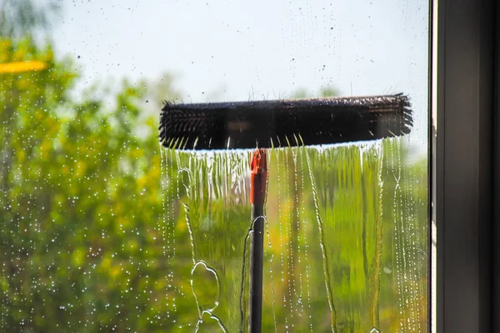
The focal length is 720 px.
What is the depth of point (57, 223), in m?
1.060
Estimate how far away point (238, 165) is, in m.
1.132
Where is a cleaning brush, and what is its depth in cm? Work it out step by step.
Location: (284, 121)
Endpoints: (159, 126), (409, 116)
Size in pixels = √((409 - 159)² + (126 - 116)²) = 250 px
True size ≈ 39.5 cm
Depth = focal length × true size / size in pixels = 720 × 39.5 / 250 = 113.8 cm
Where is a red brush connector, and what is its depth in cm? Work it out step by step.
Location: (258, 176)
Endpoints: (257, 204), (259, 149)
Size in pixels = √((259 - 257)² + (204 - 149)²) = 55 px
True size ≈ 8.7 cm
Depth = focal length × true size / size in pixels = 720 × 8.7 / 55 = 113.9 cm
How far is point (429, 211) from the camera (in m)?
1.248
